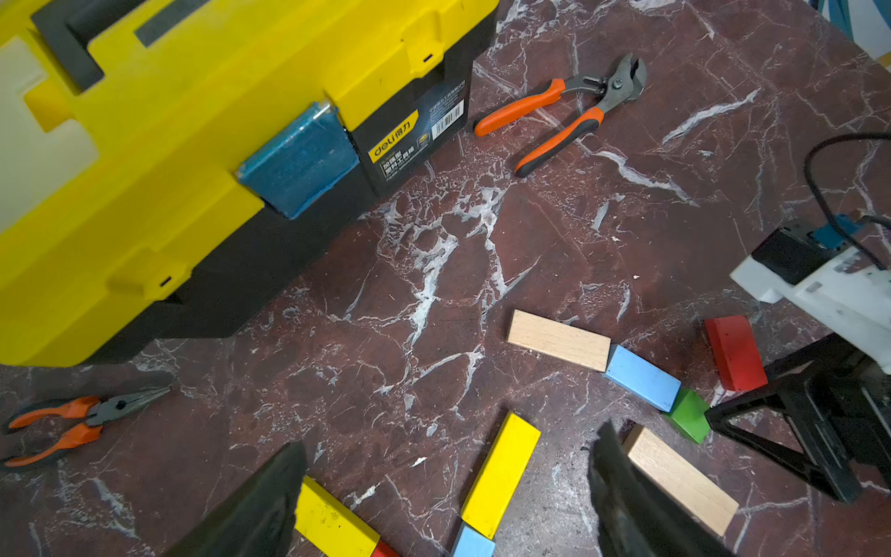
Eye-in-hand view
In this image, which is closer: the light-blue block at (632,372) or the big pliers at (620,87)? light-blue block
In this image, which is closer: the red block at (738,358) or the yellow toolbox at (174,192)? yellow toolbox
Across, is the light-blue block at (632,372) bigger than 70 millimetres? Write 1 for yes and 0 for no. 0
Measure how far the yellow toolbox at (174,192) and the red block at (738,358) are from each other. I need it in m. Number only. 0.428
